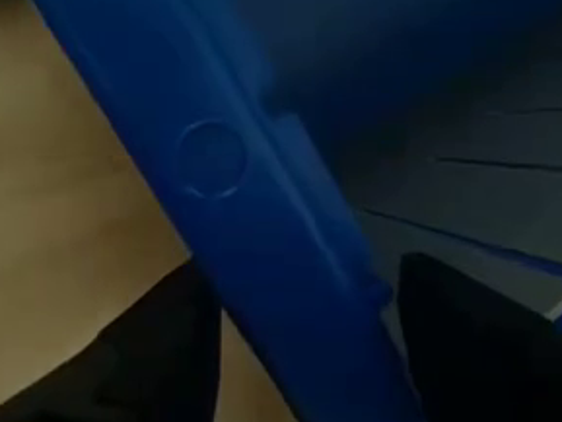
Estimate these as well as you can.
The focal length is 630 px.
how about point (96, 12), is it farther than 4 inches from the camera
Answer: No
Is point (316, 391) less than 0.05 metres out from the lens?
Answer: No
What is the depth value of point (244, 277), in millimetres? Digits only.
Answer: 93
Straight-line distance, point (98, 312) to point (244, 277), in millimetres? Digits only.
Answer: 223
